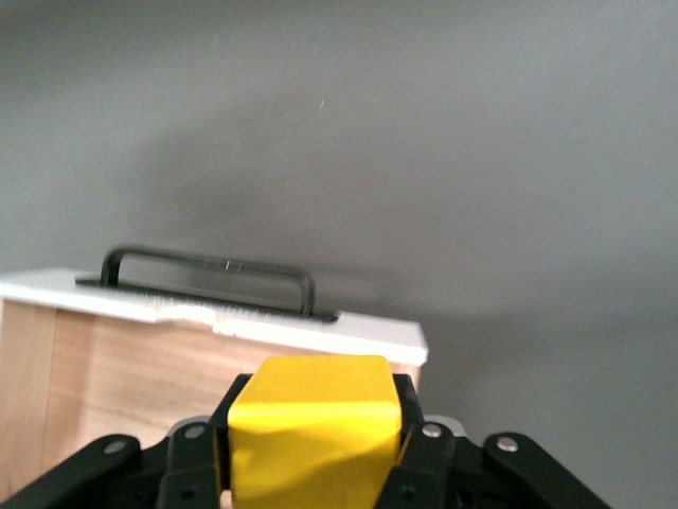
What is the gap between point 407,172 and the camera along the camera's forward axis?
42.0 centimetres

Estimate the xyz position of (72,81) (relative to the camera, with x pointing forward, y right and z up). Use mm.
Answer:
(442, -293, 190)

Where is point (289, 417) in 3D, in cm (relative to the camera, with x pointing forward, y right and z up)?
(12.3, -1.6, -4.8)

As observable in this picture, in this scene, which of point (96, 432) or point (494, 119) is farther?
point (494, 119)

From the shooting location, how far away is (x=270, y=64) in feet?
1.379

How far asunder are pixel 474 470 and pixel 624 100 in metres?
0.431

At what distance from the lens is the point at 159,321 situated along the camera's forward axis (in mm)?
341

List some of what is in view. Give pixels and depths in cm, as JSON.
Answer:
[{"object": "small glossy yellow cube", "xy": [313, 423], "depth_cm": 12.2}]

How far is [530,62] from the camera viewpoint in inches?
15.69

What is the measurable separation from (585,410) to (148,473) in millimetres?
461

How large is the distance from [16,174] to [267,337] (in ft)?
1.309

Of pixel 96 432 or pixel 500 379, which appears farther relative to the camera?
pixel 500 379

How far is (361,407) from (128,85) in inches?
17.85

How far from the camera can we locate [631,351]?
1.378 feet

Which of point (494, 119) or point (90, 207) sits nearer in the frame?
point (494, 119)

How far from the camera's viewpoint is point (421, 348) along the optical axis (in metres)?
0.266

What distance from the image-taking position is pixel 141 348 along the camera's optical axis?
0.345 metres

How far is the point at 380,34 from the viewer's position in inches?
16.05
